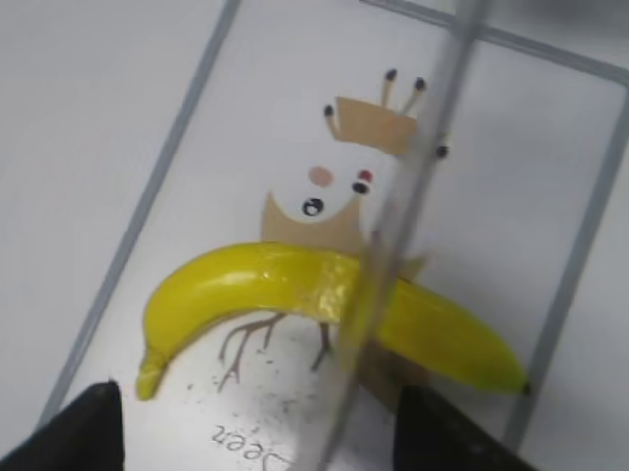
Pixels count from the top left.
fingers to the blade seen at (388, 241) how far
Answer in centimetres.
about 20.4 centimeters

